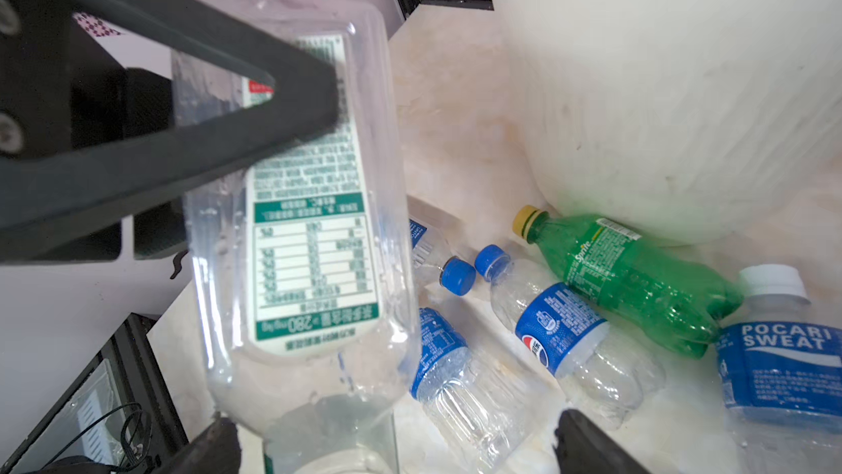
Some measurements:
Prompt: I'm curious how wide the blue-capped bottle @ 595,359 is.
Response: around 5.3 cm

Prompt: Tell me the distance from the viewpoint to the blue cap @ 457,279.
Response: around 31.8 cm

